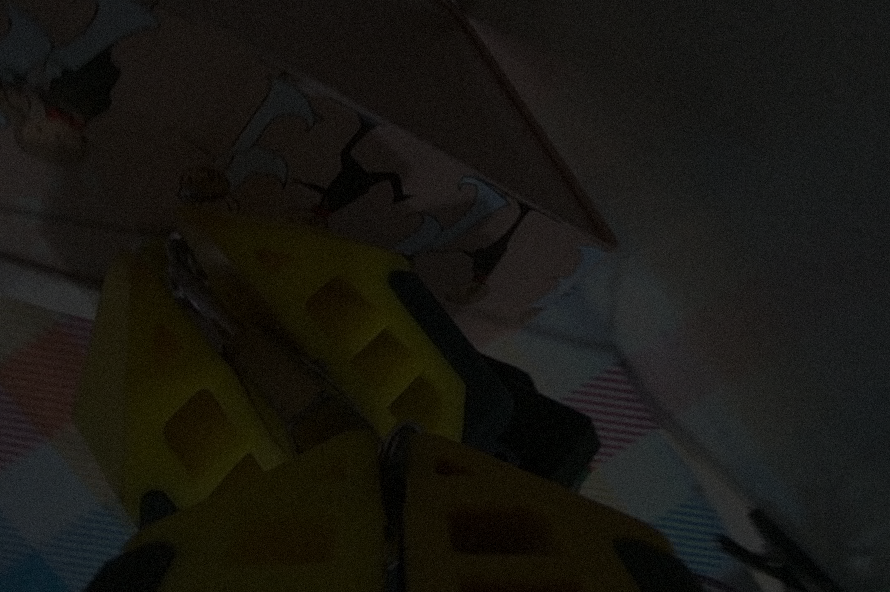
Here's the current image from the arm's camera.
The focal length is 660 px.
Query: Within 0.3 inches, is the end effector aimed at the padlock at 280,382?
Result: No
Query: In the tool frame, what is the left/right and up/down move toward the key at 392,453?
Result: Right 0.0 inches, up 0.4 inches
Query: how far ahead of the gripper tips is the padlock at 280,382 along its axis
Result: ~0.5 inches
